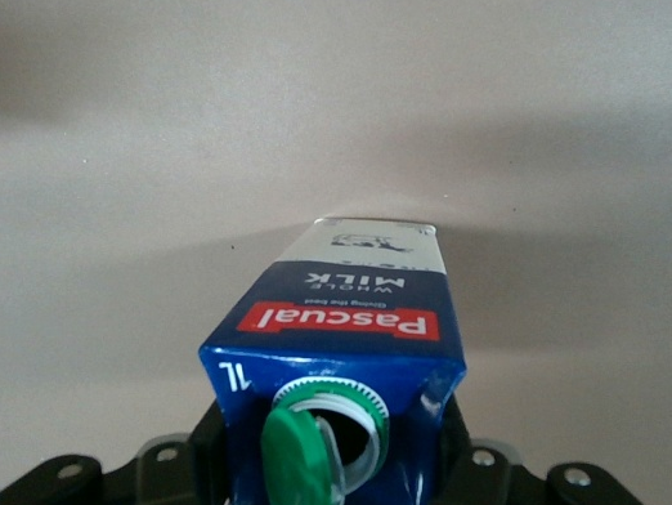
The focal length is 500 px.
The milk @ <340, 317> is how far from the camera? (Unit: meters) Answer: 0.15m
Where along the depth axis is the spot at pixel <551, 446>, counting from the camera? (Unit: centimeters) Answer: 34cm
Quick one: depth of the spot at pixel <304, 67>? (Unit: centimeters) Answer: 29cm
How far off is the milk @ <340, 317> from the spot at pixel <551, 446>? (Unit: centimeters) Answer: 27cm
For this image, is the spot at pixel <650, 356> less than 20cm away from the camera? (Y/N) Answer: N
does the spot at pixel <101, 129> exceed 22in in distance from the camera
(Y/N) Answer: N
